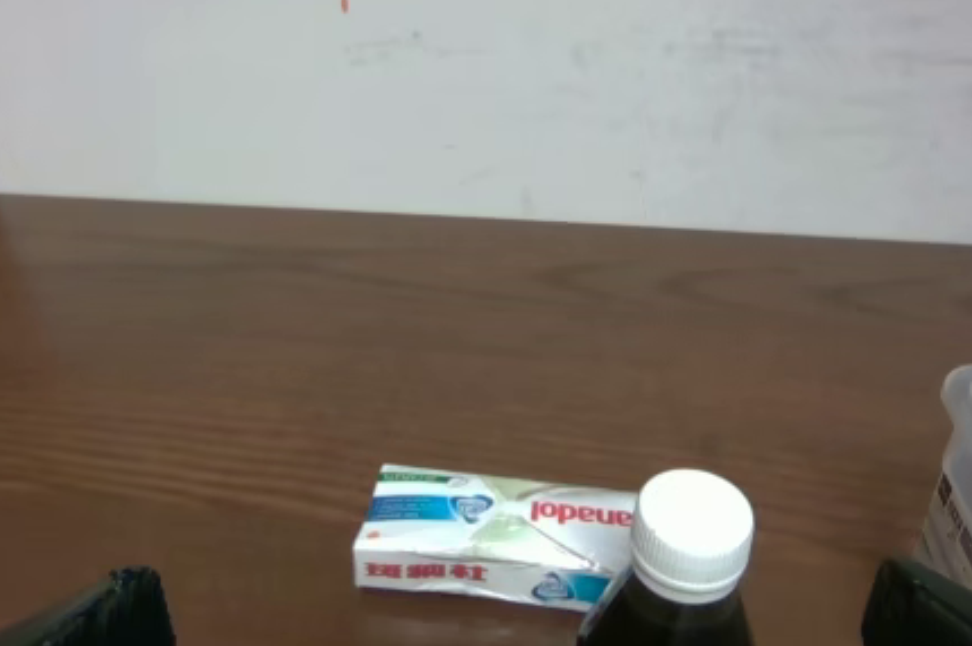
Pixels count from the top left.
**How far should I advance the hand so its fingertips are level with the dark bottle at x=674, y=613 (metres)? Tell me briefly.**
Roughly 0.067m.

**Sideways distance, fingertips to the dark bottle at x=674, y=613 (metres)? Tell me briefly.**
Roughly 0.045m right for the dark bottle at x=674, y=613.

**How far up or down in the gripper frame must the TCP shift to be aligned with the dark bottle at x=674, y=613 (metres)? Answer in a sentence.**
Move 0.073m down.

**The white box at x=496, y=540: how far in front of the fingers, along the direction the hand points (metres)? Tell me briefly.**
0.148m more.

